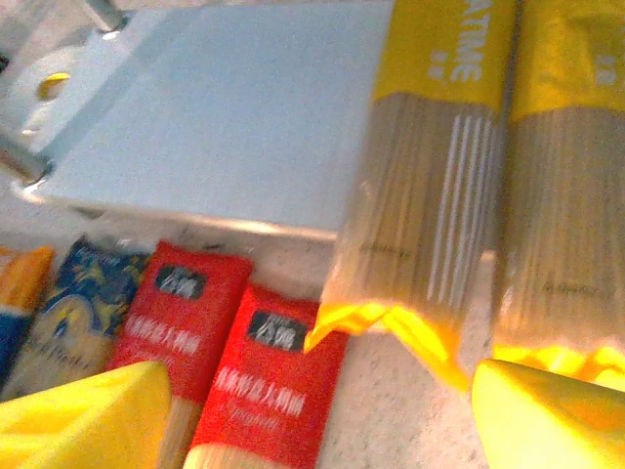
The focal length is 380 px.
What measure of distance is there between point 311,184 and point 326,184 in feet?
0.03

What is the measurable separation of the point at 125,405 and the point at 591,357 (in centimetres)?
17.4

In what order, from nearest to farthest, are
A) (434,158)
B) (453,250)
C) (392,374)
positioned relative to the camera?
(453,250), (434,158), (392,374)

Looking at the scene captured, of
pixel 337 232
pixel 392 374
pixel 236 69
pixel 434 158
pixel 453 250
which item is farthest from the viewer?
pixel 236 69

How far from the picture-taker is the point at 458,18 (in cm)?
24.0

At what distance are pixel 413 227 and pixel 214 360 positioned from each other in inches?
6.54

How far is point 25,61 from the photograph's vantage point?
18.48 inches

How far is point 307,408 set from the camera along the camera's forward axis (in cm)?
23.3

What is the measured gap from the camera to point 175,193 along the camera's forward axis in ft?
0.88

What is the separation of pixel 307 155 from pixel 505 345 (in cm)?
16.3

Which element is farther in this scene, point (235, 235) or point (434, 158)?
point (235, 235)

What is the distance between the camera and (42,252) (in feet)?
1.02

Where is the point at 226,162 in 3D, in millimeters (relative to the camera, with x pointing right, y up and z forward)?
(-62, 53, 269)

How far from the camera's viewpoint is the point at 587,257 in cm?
16.9

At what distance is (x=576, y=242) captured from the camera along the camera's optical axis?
172 millimetres

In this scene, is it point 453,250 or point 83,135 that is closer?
point 453,250

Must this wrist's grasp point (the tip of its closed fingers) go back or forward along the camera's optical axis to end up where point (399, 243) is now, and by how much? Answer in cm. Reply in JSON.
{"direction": "forward", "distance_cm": 9.3}

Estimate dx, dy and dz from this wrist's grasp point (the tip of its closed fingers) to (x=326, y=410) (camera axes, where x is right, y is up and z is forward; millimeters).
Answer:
(7, -74, 148)

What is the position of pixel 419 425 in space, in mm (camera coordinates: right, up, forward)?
(67, -119, 242)

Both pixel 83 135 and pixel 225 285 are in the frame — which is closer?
pixel 225 285

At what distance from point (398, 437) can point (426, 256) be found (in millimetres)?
132

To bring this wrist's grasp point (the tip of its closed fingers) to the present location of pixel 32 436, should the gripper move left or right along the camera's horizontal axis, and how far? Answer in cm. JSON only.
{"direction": "left", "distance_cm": 4.6}

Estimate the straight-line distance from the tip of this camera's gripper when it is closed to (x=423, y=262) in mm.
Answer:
104

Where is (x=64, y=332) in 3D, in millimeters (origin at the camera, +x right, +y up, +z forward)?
(-187, -71, 284)

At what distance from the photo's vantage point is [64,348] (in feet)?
0.92

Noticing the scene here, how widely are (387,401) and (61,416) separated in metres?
0.22

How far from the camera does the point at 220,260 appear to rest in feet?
0.93
